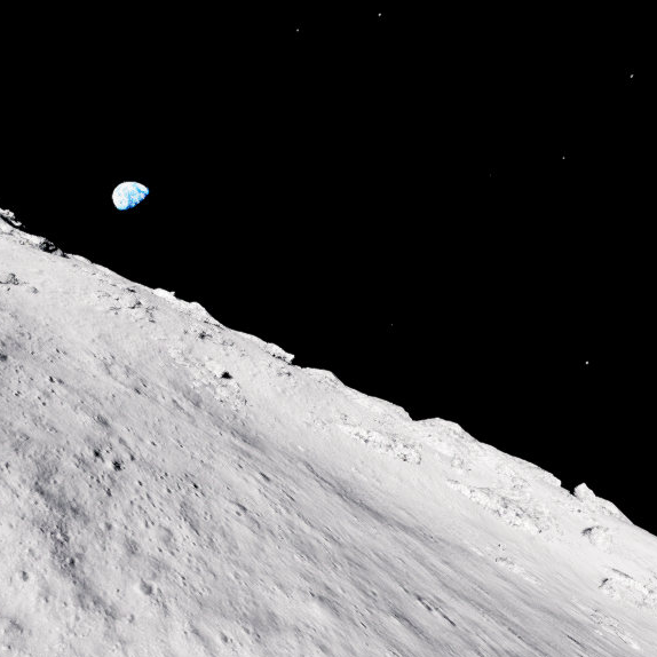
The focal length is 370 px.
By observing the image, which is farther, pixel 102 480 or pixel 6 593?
pixel 102 480

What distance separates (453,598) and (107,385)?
2474cm

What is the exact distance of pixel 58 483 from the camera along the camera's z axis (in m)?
12.3

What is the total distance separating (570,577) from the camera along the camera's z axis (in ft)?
123

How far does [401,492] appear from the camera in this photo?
131 ft

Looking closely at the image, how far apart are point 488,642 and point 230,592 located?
13.2 m

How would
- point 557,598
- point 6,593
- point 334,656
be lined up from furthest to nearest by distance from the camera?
1. point 557,598
2. point 334,656
3. point 6,593

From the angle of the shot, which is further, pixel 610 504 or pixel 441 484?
pixel 610 504

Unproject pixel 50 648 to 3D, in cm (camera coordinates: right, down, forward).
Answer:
(-609, 703, 748)

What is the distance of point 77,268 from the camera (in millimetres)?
49665

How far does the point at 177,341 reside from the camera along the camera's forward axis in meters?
42.5

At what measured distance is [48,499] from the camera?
1136 cm

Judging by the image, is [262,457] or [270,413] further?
[270,413]

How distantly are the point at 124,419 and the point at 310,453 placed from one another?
21.2m

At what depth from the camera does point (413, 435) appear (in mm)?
60407

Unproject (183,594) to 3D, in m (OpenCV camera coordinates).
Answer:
(-4.45, 8.18, 10.71)

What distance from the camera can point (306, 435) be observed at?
41044 mm

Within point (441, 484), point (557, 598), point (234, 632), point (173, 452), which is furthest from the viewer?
point (441, 484)

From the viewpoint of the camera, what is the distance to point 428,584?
66.4 ft

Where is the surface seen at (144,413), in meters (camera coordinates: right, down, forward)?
(-11.58, 5.43, 22.31)

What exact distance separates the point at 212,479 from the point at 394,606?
34.3 feet

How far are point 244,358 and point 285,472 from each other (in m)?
26.0

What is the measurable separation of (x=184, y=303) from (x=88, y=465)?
174 feet
